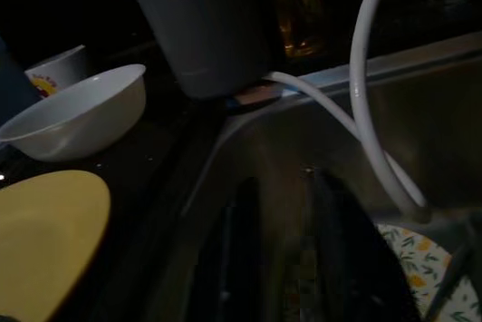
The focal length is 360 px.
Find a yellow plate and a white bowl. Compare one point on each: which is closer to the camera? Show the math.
Yellow plate: at (33, 233), depth ≈ 24.7 cm
White bowl: at (70, 125), depth ≈ 31.4 cm
Comparison: 24.7 < 31.4
Closer: yellow plate
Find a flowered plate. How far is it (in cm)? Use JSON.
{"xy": [424, 260], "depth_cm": 36.8}
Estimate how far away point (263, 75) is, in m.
0.394
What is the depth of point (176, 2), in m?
0.343
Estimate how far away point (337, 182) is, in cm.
9.5
